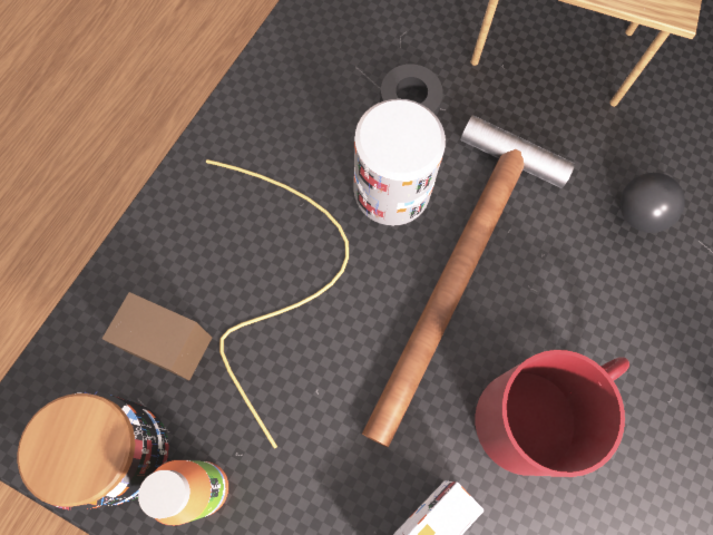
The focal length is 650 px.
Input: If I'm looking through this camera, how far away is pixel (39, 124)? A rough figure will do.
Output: From where the picture was taken, pixel (39, 124) is about 168 centimetres away.
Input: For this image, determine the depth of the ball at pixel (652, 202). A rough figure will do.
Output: The depth of the ball at pixel (652, 202) is 58 centimetres.
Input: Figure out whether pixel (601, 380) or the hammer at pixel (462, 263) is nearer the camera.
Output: Of pixel (601, 380) and the hammer at pixel (462, 263), the one nearer the lens is pixel (601, 380).
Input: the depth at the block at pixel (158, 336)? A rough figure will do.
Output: Relative to the camera, the block at pixel (158, 336) sits at a depth of 53 centimetres.
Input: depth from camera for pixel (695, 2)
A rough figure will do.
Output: From where the picture was taken, pixel (695, 2) is about 54 centimetres away.
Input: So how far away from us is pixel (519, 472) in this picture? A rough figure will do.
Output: In camera coordinates, pixel (519, 472) has a depth of 53 centimetres.
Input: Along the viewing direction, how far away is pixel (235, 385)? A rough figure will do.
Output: The distance from the camera to pixel (235, 385) is 58 centimetres.
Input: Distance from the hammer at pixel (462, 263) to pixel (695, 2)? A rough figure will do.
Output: As the crow flies, pixel (695, 2) to the hammer at pixel (462, 263) is 30 centimetres.
